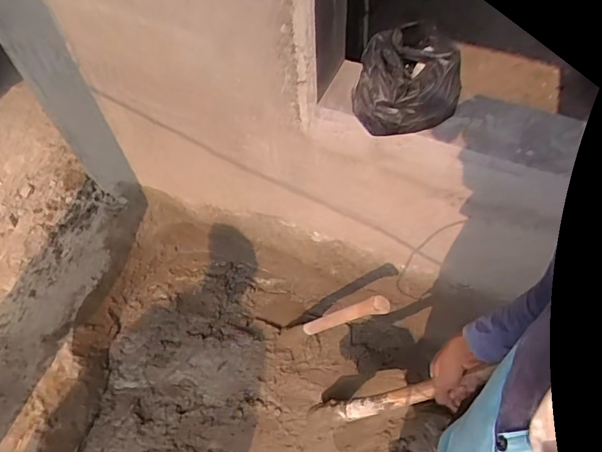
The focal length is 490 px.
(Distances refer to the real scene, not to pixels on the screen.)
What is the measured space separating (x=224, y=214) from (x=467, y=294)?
72.6cm

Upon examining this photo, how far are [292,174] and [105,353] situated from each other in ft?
2.675

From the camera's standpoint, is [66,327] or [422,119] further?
[66,327]

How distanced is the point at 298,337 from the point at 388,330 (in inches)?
10.86

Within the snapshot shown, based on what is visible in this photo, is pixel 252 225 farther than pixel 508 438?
Yes

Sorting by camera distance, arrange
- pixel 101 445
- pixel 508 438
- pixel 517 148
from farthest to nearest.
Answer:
pixel 101 445 → pixel 517 148 → pixel 508 438

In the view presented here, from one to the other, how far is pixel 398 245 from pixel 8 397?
1146mm

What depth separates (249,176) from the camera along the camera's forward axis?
1244 millimetres

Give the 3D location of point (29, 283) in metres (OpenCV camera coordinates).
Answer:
(-0.958, 0.202, 1.719)

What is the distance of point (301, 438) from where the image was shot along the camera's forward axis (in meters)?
1.417

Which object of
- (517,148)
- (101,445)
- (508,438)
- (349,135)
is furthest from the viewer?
(101,445)

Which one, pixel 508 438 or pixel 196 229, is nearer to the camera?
pixel 508 438

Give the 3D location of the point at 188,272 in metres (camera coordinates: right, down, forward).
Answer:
(-0.378, 0.156, 1.640)

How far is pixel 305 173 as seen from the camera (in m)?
1.125

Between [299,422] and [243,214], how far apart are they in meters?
0.631

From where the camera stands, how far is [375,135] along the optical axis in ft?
2.871

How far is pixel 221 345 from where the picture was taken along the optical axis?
1465 mm

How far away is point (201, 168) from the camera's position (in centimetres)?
132.9

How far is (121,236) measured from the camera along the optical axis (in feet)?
5.291

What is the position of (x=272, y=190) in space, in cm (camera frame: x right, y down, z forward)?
(-7.3, -9.2, 125.7)

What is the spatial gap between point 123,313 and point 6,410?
0.397 metres

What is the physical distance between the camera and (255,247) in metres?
1.548

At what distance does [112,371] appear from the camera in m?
1.451
